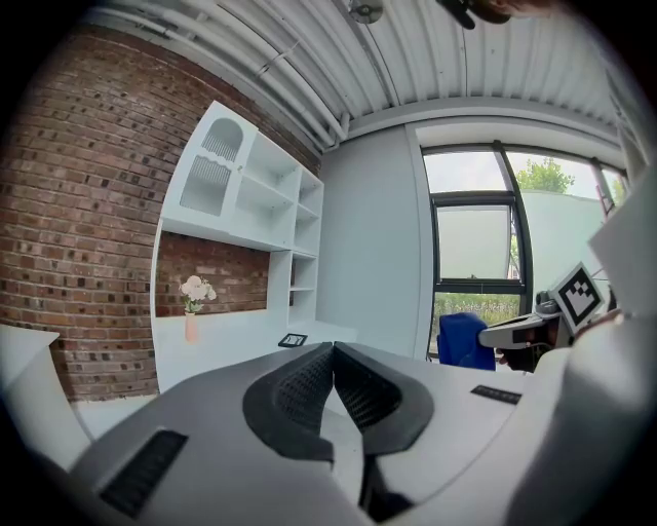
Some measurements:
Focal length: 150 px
<question>Find the distance between point [257, 215] and point [223, 320]. Use centimeters. Return JSON.</question>
<answer>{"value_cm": 72.2}</answer>
<question>Assess if point [436, 312] is at a larger distance from the camera than point [257, 215]. Return JSON.</question>
<answer>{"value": true}</answer>
<question>i need the depth for point [446, 260]
Use centimeters. Return JSON.</question>
<answer>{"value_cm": 122.1}</answer>
<question>Give me the depth of point [223, 320]. Use centimeters. Return JSON.</question>
<answer>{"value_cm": 78.8}</answer>
<question>Tell me the distance between point [201, 264] and point [228, 222]. Use centimeters. Return JSON.</question>
<answer>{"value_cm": 38.1}</answer>
<question>Under 110 centimeters from the camera, point [228, 222]? Return JSON.</question>
<answer>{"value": true}</answer>
<question>Which has the larger depth value, point [384, 344] or point [201, 264]? Return JSON.</question>
<answer>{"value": "point [384, 344]"}</answer>
<question>If I drew a straight line from point [384, 344] to point [436, 312], how long would it be? Use centimeters. Return JSON.</question>
<answer>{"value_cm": 58.8}</answer>
